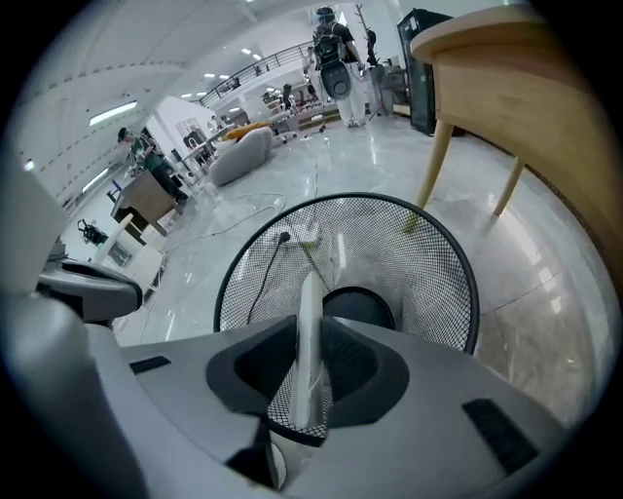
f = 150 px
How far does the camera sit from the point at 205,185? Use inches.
83.6 in
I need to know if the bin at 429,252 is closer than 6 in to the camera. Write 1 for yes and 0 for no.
0
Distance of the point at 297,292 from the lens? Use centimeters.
40.3 cm
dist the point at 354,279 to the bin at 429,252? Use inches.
8.9 in
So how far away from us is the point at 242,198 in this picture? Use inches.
39.9 in
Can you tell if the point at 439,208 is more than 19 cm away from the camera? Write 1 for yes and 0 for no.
1
